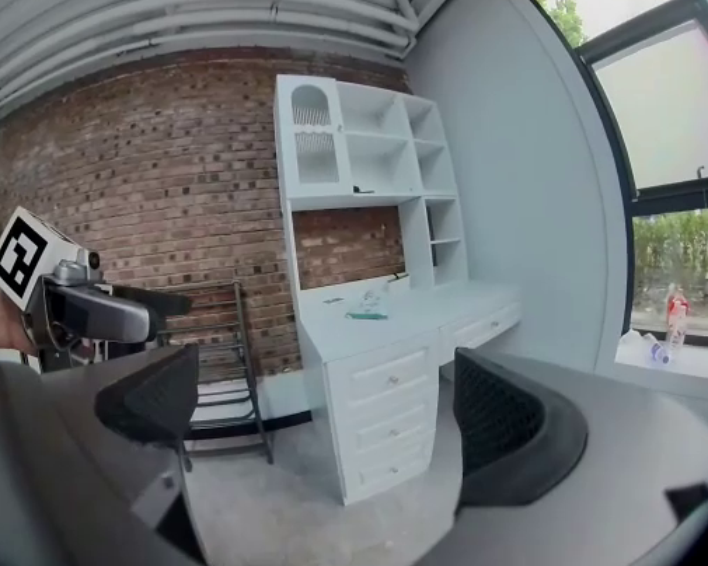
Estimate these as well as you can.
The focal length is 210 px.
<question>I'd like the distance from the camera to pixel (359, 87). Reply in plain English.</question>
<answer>The z-distance from the camera to pixel (359, 87) is 0.858 m.</answer>
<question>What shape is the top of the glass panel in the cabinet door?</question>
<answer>A rounded arch</answer>
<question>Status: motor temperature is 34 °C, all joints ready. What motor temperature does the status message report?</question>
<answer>The motor temperature is 34 °C.</answer>
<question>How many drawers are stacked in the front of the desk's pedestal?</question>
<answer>Three drawers</answer>
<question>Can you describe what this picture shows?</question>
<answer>A gripper's dark jaws frame a white desk with shelves and drawers against a brick wall, with a window on the right and another device held up on the left.</answer>
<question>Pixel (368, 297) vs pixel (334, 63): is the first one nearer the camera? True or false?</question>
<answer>True.</answer>
